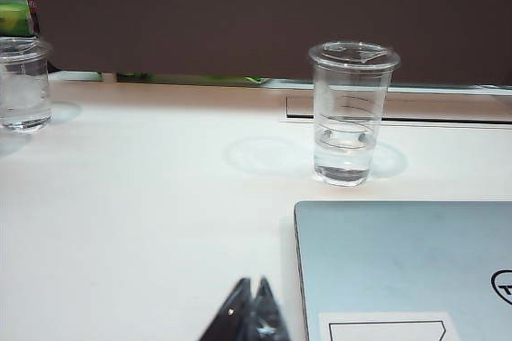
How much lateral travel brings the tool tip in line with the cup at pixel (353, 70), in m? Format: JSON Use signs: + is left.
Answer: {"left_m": -0.063}
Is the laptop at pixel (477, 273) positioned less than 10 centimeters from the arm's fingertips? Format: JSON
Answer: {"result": false}
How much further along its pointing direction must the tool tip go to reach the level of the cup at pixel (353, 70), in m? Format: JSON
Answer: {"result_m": 0.307}
